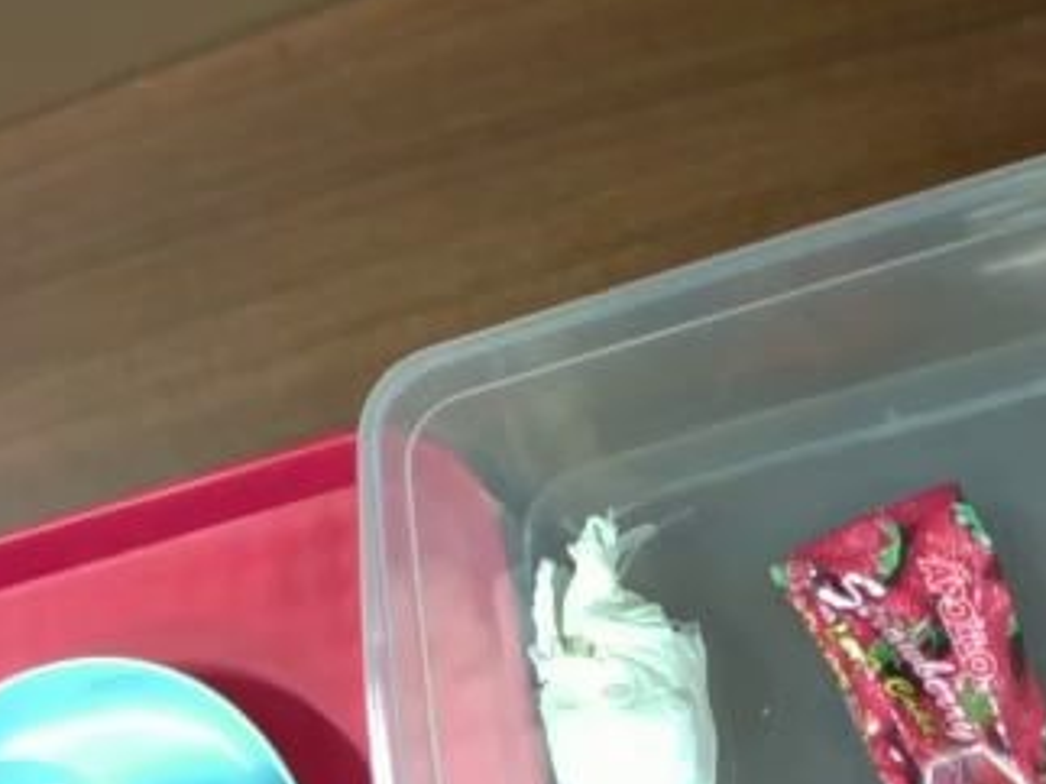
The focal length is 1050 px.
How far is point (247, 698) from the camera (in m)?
0.332
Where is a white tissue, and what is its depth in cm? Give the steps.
Position in the image: (620, 659)
Endpoints: (538, 700), (705, 678)
Size in pixels = sqrt((705 - 538)^2 + (700 - 678)^2) = 168 px
Real size ≈ 4.5 cm
Depth = focal length * real size / size in pixels = 1050 * 4.5 / 168 = 28.1 cm
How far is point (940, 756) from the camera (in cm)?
26.2
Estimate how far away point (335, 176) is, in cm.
41.1
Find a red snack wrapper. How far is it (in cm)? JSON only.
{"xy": [892, 588], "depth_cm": 28.1}
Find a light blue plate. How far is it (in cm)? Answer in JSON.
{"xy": [102, 727], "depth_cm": 33.6}
